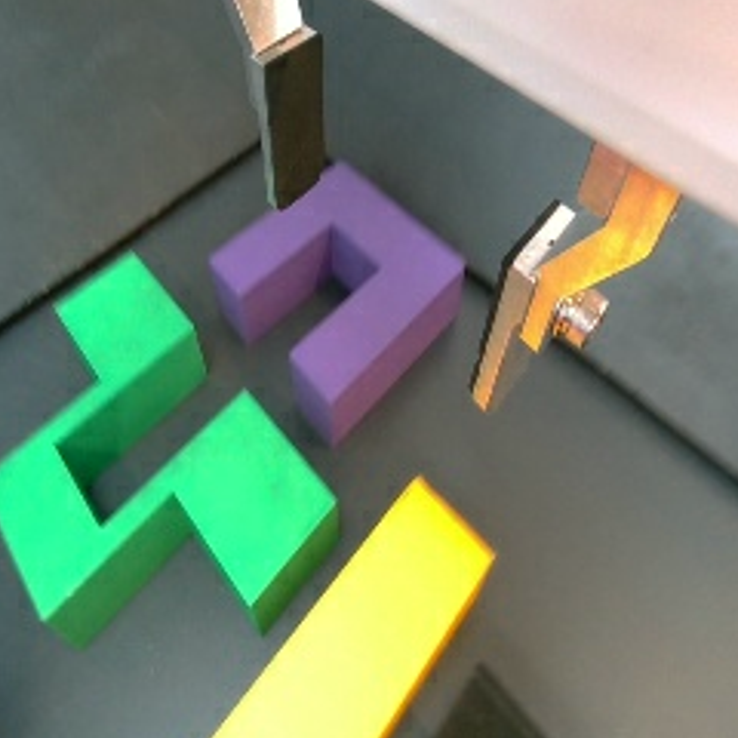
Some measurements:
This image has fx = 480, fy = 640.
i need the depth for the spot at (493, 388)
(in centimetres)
about 12.9cm
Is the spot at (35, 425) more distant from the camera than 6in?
yes
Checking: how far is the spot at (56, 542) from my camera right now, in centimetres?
about 18.1cm
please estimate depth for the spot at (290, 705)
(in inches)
about 6.0in
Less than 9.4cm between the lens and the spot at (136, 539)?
no
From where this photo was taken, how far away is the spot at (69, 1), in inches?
about 10.8in
